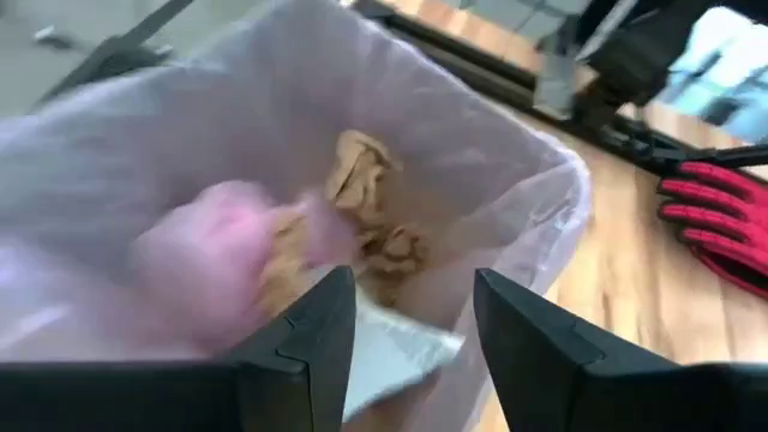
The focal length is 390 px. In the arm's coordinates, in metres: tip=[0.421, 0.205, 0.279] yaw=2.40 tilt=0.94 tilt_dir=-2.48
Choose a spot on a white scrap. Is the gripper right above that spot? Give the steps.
White scrap: at (396, 352)
Spot straight below the gripper: (378, 345)
Error right in the picture ≈ 0.008 m
Error up in the picture ≈ -0.002 m
Picture right, in the arm's axes = (cos(yaw), sin(yaw)) = (cos(2.40), sin(2.40)) = (-0.737, 0.675)
Picture up, in the arm's axes = (-sin(yaw), cos(yaw)) = (-0.675, -0.737)
Move = error right * picture right + error up * picture up = 0.008 * (-0.737, 0.675) + (-0.002) * (-0.675, -0.737) = (-0.005, 0.007) m
New position = tip + move = (0.421, 0.205) + (-0.005, 0.007) = (0.416, 0.212) m
Distance to move = sqrt((-0.005)^2 + 0.007^2) = 0.009 m
Lined up (within 0.02 m)? 0.009 < 0.02, so yes
